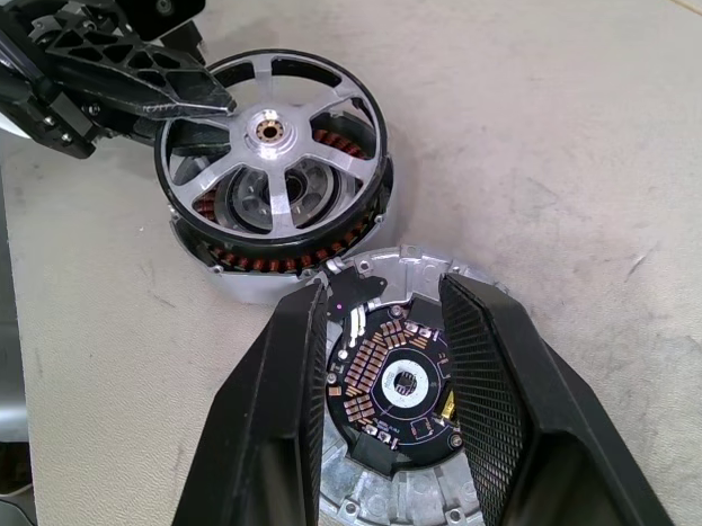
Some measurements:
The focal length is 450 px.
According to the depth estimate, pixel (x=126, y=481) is 16 cm from the camera.
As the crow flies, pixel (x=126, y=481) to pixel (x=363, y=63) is 22 cm.
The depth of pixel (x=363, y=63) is 24 cm.
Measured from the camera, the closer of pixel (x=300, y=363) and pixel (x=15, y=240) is pixel (x=300, y=363).
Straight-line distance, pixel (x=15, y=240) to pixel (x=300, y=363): 21 cm.
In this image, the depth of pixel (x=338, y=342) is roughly 15 cm.
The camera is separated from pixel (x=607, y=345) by 16 cm.
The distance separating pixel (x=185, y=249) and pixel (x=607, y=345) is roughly 16 cm.
